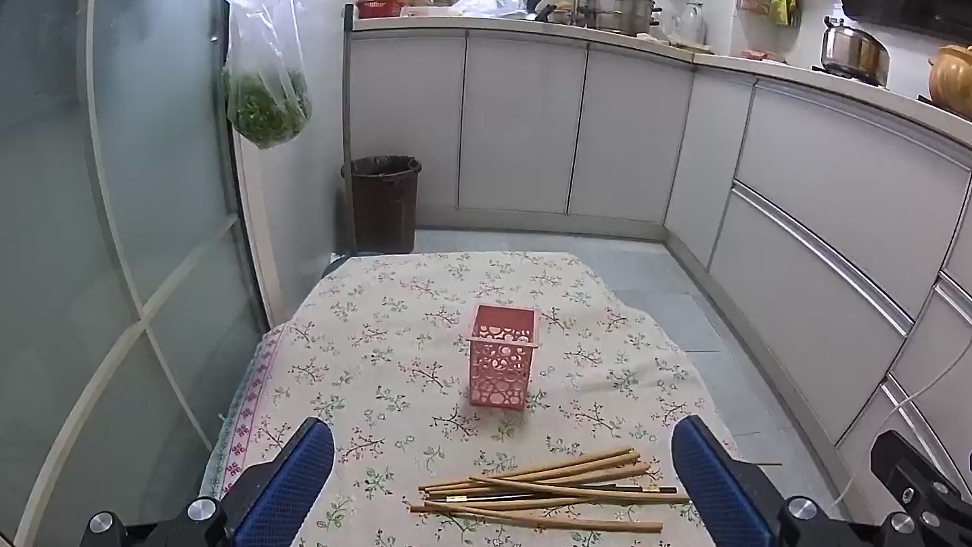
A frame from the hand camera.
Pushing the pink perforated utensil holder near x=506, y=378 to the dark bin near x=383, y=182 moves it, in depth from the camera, farther
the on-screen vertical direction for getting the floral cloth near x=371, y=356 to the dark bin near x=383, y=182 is up
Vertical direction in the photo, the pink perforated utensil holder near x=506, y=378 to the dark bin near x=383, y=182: up.
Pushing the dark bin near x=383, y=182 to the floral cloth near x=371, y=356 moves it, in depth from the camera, closer
